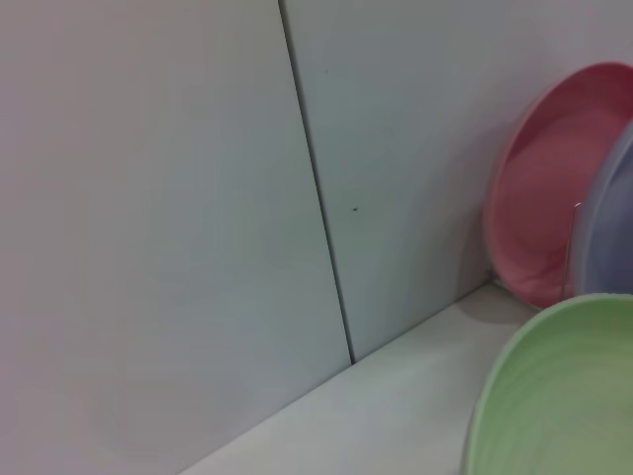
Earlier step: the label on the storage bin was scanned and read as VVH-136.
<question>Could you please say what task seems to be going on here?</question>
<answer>It looks like colourful dishes are being handled or arranged, though the exact step isn't clear.</answer>
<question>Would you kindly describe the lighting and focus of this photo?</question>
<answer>The lighting is soft and rather dim, and the image looks slightly blurry.</answer>
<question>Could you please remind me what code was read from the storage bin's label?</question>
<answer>VVH-136</answer>
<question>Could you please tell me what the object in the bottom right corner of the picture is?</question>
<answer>A light green plate or bowl</answer>
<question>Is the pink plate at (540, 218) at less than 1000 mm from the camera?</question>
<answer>Yes</answer>
